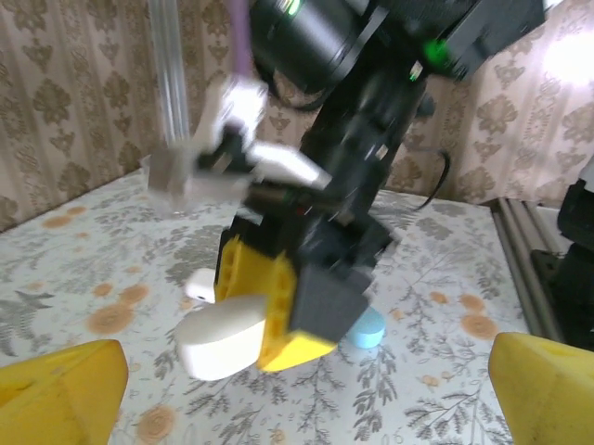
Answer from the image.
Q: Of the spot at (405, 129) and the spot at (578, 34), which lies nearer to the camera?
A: spot at (405, 129)
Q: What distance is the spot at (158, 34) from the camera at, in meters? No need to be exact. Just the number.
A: 0.76
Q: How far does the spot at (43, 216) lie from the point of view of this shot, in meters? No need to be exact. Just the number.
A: 0.57
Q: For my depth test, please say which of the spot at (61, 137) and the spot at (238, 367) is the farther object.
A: spot at (61, 137)
